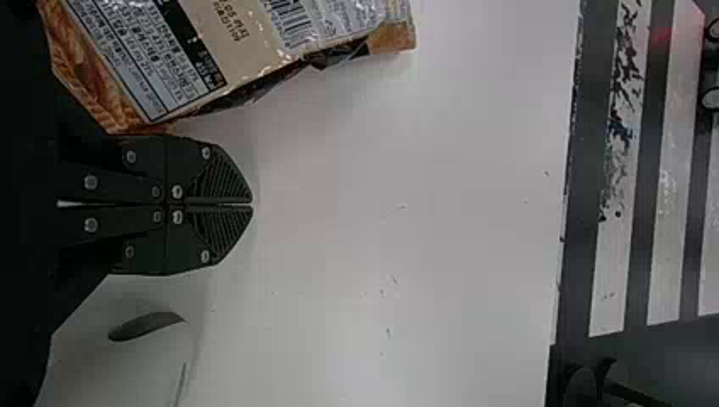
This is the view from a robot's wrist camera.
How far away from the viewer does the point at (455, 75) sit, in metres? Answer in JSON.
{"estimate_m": 0.294}

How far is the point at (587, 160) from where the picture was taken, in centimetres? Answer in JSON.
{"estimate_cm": 185.9}

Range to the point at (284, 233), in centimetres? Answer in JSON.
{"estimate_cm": 22.1}

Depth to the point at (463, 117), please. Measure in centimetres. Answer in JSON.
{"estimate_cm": 30.1}

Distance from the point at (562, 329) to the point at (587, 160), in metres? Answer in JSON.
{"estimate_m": 0.857}

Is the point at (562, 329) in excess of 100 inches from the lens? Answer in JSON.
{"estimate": false}

